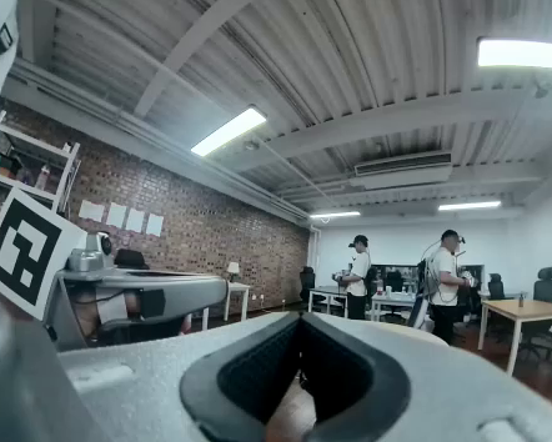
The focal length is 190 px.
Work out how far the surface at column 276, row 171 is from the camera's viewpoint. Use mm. 3558
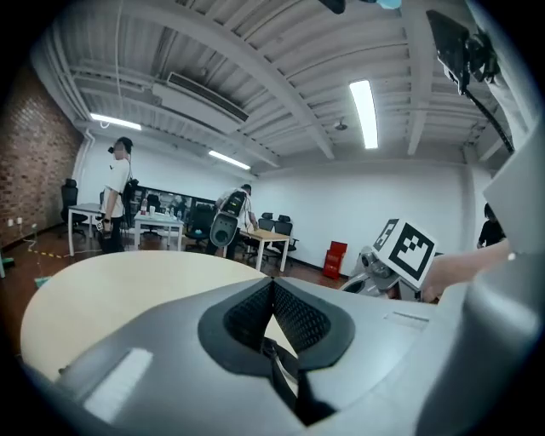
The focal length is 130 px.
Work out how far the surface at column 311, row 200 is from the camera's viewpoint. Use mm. 3172
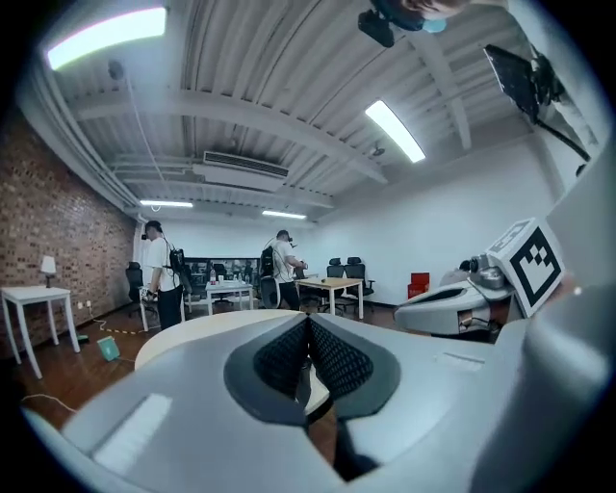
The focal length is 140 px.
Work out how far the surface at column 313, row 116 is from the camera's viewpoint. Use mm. 1559
